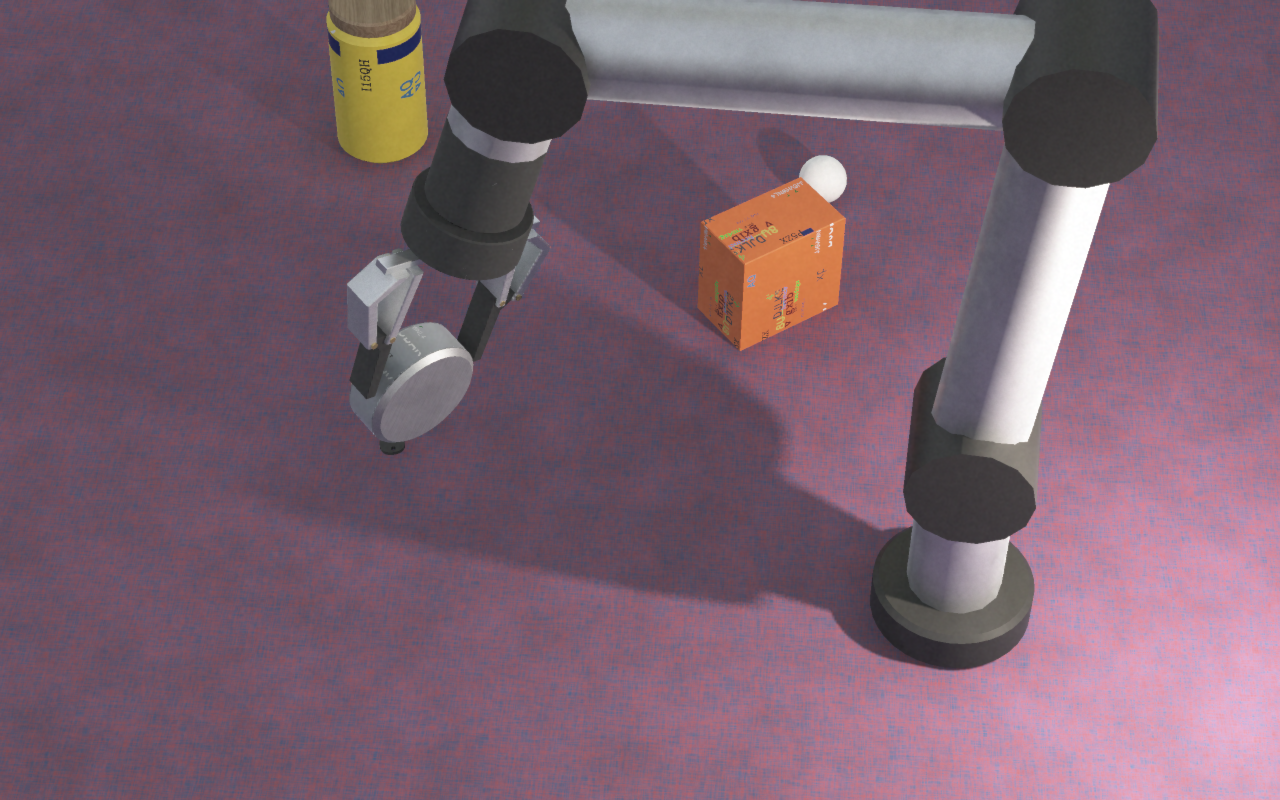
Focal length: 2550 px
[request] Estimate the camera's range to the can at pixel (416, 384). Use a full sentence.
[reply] Measured from the camera, the can at pixel (416, 384) is 171 cm away.
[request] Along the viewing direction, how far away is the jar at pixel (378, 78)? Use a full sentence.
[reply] Looking through the camera, the jar at pixel (378, 78) is about 208 cm away.
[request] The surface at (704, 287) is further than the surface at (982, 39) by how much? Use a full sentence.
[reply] With the surface at (982, 39) set to zero depth, the surface at (704, 287) sits at 56 cm.
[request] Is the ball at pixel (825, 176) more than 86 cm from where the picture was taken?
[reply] yes
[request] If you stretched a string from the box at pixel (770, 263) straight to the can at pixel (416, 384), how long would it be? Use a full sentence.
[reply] The 3D distance between the box at pixel (770, 263) and the can at pixel (416, 384) comes to 36 cm.
